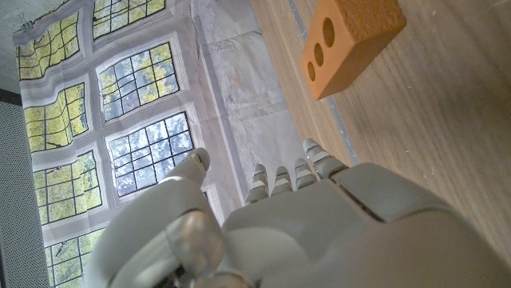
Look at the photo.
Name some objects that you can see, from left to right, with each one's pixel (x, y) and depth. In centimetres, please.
1. window print curtain: [115, 94], 57.6 cm
2. orange brick: [345, 36], 12.8 cm

